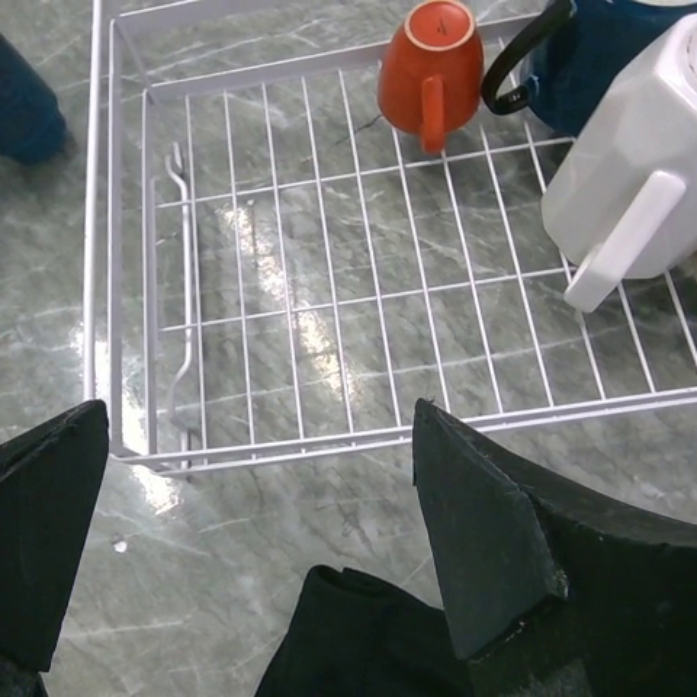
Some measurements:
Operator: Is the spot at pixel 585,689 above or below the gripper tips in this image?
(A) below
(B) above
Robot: A
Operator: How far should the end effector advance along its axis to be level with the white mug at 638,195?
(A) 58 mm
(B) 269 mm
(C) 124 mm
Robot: C
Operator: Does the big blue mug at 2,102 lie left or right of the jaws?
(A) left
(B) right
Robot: A
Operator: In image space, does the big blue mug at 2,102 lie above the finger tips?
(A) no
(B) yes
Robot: B
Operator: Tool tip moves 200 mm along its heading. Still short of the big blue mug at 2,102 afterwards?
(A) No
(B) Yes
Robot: B
